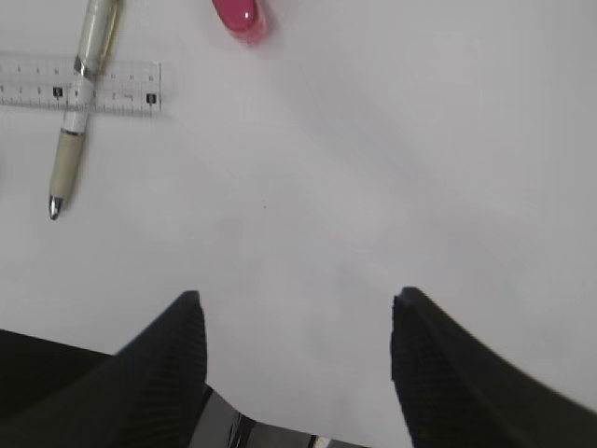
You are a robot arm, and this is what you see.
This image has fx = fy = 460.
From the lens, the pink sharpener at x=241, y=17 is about 212 mm away.
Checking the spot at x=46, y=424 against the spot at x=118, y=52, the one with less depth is the spot at x=46, y=424.
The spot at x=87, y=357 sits 299 mm from the camera.
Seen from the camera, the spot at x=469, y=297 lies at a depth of 282 mm.
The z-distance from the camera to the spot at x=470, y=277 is 279 mm.
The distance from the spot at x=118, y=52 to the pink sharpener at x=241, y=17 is 82 mm.
